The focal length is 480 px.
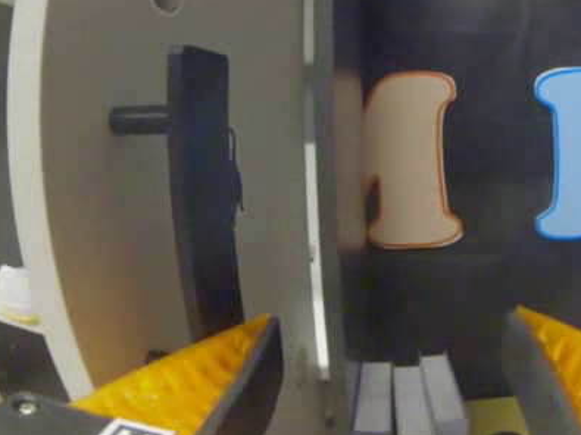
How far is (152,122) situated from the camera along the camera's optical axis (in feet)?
0.467

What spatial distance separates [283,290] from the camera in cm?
30.9

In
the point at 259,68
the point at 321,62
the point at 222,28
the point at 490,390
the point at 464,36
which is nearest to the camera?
the point at 222,28

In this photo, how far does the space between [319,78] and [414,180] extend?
0.435 m

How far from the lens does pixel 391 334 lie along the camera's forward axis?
32.40 inches

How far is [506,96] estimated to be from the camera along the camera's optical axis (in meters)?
0.650

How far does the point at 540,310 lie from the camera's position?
0.732 m

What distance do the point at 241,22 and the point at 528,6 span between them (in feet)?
1.956

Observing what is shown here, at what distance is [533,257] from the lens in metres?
0.709

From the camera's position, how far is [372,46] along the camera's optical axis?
0.695m

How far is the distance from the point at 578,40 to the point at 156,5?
2.268 ft

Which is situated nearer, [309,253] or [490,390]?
[309,253]

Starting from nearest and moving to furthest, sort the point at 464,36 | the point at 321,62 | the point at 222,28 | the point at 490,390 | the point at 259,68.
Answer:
the point at 222,28
the point at 259,68
the point at 321,62
the point at 464,36
the point at 490,390

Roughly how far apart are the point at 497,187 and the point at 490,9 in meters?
0.327

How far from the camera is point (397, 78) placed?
0.690 meters

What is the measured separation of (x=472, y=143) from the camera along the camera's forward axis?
68.8 centimetres

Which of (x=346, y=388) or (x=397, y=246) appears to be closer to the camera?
(x=346, y=388)

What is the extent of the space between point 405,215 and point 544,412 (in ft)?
2.155

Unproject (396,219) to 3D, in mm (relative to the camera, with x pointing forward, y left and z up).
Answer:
(751, -170, -6)

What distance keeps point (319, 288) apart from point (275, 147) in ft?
0.474

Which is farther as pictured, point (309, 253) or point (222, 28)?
point (309, 253)

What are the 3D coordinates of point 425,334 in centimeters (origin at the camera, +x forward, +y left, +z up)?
(80.6, -23.0, -24.7)

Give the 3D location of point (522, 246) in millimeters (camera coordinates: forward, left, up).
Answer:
(709, -375, -66)
